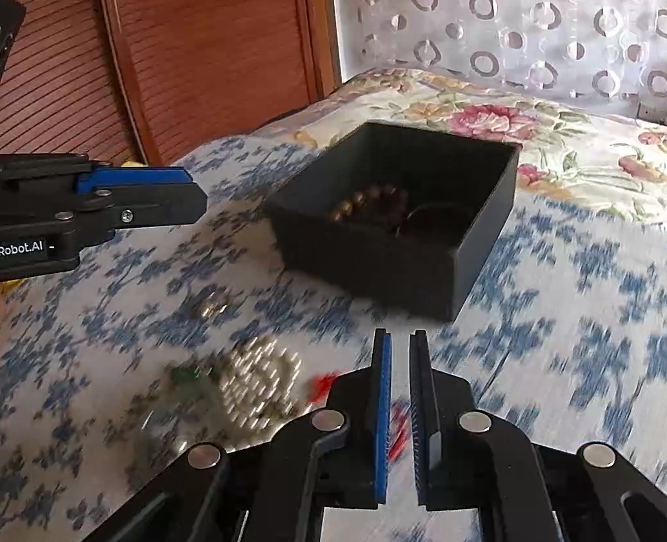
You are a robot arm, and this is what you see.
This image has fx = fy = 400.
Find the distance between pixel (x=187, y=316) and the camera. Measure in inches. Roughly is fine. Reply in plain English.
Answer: Pixel (x=187, y=316) appears at a camera distance of 10 in.
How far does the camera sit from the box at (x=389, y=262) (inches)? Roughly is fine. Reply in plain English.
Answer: The distance from the camera to the box at (x=389, y=262) is 8 in.
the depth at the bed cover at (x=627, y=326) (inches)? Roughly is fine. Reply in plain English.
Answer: Relative to the camera, the bed cover at (x=627, y=326) sits at a depth of 7 in.
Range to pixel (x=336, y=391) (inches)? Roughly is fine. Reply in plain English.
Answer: Pixel (x=336, y=391) appears at a camera distance of 4 in.
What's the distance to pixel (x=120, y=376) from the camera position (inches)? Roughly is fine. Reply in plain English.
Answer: The distance from the camera to pixel (x=120, y=376) comes out to 9 in.
